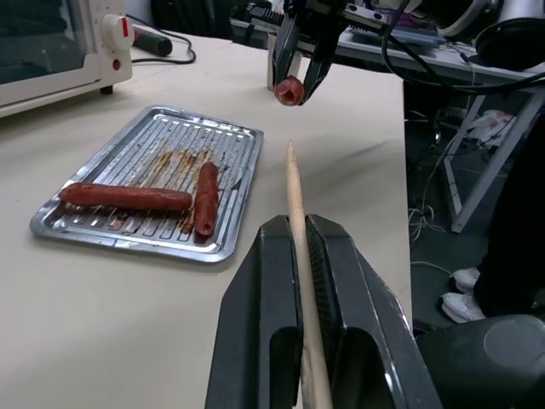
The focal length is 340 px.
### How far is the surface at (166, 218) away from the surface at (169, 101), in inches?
10.4 in

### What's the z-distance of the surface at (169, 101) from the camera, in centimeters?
45.4 cm

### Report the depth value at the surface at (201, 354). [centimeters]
16.7 cm

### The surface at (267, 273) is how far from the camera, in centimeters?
6.8 cm

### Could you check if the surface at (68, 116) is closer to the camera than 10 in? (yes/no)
no

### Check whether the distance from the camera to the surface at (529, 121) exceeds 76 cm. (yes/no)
yes

